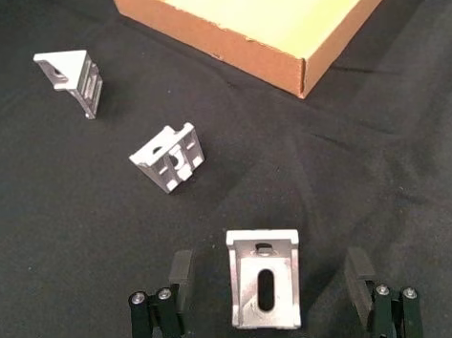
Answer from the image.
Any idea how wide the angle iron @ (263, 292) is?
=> The breadth of the angle iron @ (263, 292) is about 3.4cm.
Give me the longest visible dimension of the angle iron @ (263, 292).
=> Along its longest axis, the angle iron @ (263, 292) measures 5.1cm.
